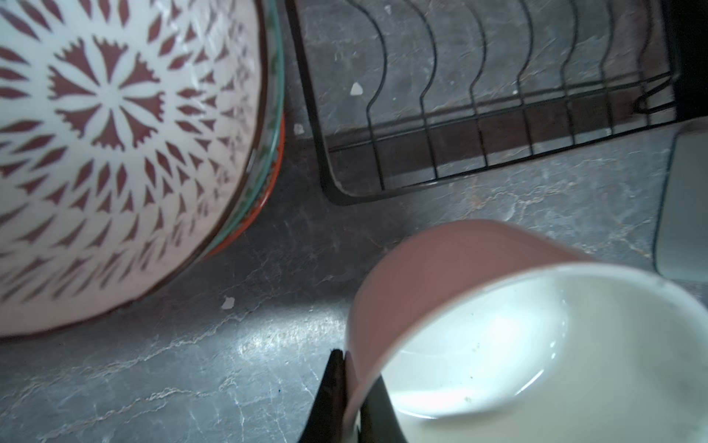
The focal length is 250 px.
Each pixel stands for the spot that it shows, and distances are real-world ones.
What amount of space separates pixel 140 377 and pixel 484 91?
293 mm

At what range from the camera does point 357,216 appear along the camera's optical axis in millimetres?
172

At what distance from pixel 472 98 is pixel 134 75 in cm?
19.5

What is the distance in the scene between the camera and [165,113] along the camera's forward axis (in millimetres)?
88

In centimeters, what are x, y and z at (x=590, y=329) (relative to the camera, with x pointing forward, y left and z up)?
(9.7, -9.3, -4.0)

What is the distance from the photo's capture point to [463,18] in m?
0.182

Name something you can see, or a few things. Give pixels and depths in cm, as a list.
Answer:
- plain white bowl (537,337): 11.2 cm
- stacked patterned bowls (114,153): 8.7 cm

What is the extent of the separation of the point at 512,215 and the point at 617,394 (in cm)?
12.1

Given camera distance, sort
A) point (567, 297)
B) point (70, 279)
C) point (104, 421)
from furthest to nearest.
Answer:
point (104, 421), point (567, 297), point (70, 279)

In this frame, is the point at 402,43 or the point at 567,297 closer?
the point at 567,297

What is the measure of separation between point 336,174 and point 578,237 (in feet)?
0.669

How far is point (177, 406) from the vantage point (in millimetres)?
157

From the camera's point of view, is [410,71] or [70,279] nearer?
[70,279]

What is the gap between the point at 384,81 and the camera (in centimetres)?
17.3

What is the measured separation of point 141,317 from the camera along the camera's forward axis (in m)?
0.153

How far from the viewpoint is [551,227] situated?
19.9cm

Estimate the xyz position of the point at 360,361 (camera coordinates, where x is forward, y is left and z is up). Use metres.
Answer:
(0.069, -0.002, -0.037)

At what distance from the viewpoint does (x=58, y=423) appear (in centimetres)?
14.7
